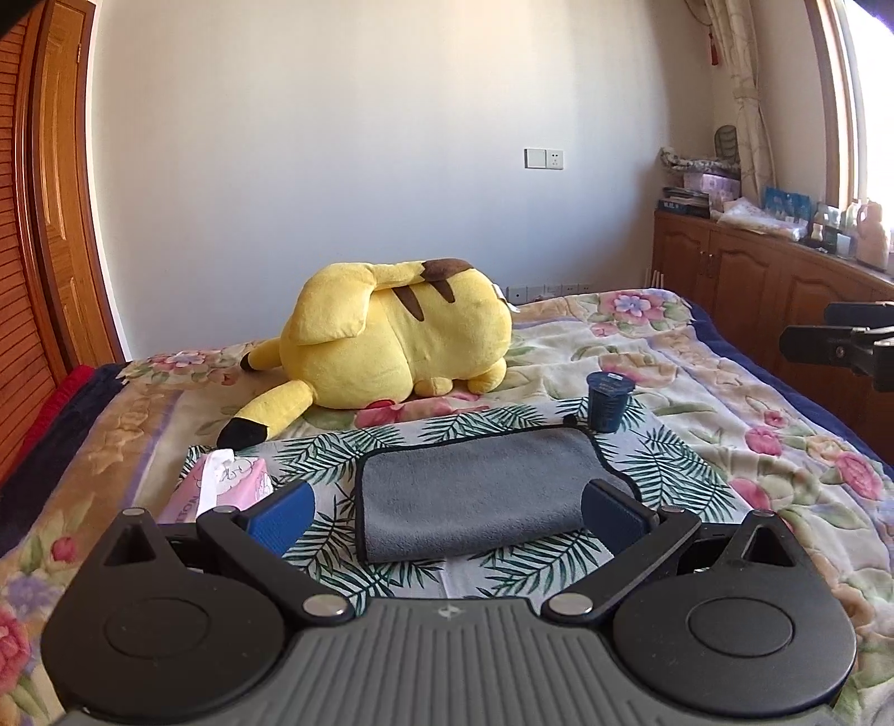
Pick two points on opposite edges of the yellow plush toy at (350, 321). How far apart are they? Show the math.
Real size ≈ 22.3 cm
Endpoints: (337, 264), (369, 403)
Size in pixels = sqrt((369 - 337)^2 + (403 - 264)^2) = 143 px
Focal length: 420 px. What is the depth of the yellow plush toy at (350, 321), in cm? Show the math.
Distance = focal length * real size / size in pixels = 420 * 22.3 / 143 = 65.5 cm
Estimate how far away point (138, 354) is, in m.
1.484
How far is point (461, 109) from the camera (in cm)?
132.8
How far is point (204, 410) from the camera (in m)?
0.628
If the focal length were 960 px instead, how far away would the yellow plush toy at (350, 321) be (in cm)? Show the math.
Distance = focal length * real size / size in pixels = 960 * 22.3 / 143 = 149.7 cm
